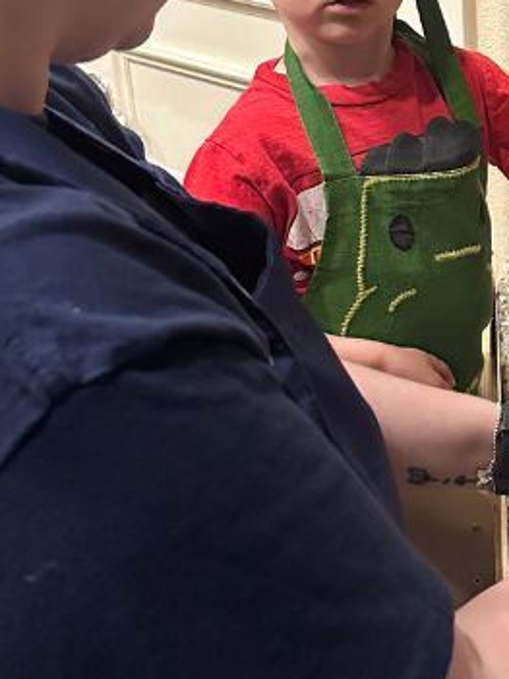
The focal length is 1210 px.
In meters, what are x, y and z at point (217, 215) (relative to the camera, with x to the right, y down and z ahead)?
(-0.02, -0.06, 0.60)

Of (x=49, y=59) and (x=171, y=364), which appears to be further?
(x=49, y=59)

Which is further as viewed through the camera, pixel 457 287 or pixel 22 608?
pixel 457 287

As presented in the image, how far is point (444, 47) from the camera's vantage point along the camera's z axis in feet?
3.80

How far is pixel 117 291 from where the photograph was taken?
14.8 inches

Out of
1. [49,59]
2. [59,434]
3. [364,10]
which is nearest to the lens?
[59,434]

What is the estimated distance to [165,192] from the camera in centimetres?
58

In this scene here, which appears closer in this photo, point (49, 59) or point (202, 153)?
point (49, 59)

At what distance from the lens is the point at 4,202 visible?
1.26 ft

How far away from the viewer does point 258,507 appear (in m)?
0.37

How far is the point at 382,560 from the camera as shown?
1.29 ft

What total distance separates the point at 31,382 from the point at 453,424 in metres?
0.49

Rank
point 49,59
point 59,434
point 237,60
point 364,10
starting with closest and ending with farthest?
point 59,434 → point 49,59 → point 364,10 → point 237,60

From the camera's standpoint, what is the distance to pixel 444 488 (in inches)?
44.8

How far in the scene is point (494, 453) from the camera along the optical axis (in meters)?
0.81

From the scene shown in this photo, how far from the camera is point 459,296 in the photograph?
3.76 ft

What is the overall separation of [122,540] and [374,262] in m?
0.78

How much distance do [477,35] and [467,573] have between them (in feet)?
2.36

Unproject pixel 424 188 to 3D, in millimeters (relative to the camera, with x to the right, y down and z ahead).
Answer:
(159, -141, 1113)

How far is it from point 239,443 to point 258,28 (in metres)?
1.77

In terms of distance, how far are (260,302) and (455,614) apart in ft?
0.61

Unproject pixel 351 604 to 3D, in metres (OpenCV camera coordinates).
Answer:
(0.03, 0.08, 0.38)

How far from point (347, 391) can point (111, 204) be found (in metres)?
0.19
